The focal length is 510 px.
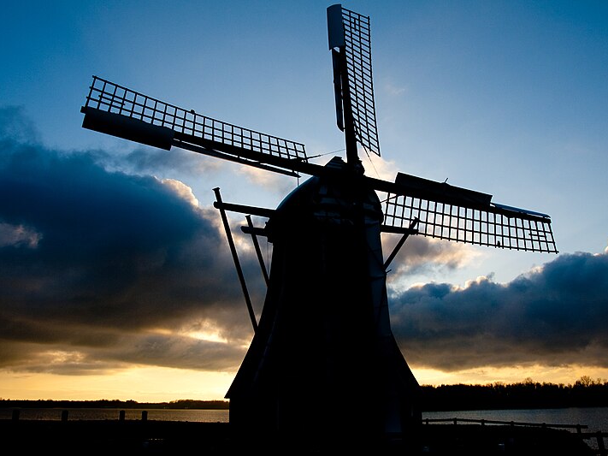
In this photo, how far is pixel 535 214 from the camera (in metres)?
23.8

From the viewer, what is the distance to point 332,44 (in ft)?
68.3

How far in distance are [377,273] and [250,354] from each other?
5.48 meters

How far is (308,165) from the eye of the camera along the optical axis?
18.8 metres

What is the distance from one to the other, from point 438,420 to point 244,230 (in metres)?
17.7

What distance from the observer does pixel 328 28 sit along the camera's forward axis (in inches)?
831

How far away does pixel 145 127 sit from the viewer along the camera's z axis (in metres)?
16.2

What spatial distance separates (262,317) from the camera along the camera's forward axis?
19.5 meters

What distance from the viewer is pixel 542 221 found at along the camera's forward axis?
23996 millimetres

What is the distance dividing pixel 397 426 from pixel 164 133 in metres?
12.2

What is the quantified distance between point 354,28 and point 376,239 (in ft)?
32.8

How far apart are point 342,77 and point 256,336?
10.9 meters

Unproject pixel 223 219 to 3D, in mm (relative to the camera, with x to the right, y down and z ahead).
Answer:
(-2785, -296, 17740)

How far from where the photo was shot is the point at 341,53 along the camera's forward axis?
69.7 ft

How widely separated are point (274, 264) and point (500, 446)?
10.0 meters

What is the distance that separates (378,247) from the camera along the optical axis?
18.7m

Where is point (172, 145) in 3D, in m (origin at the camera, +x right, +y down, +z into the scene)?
(-4.29, -2.70, 16.66)

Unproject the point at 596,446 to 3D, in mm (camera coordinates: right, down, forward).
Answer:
(29355, 21897, 51840)
